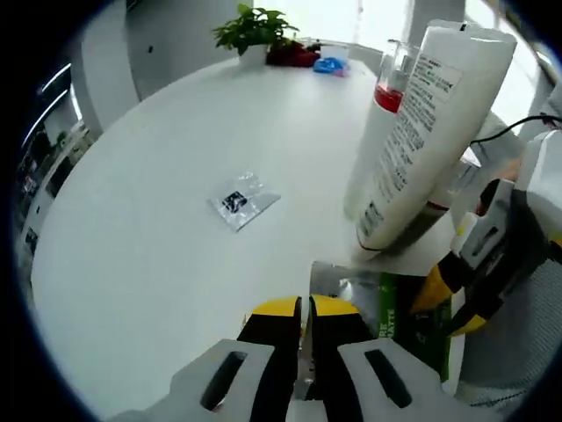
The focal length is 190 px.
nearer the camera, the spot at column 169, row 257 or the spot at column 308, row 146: The spot at column 169, row 257.
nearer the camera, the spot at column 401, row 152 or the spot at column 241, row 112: The spot at column 401, row 152.
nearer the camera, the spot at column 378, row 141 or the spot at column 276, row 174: The spot at column 378, row 141.
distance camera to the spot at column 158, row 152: 255 millimetres.
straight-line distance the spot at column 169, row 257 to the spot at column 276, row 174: 156 millimetres.
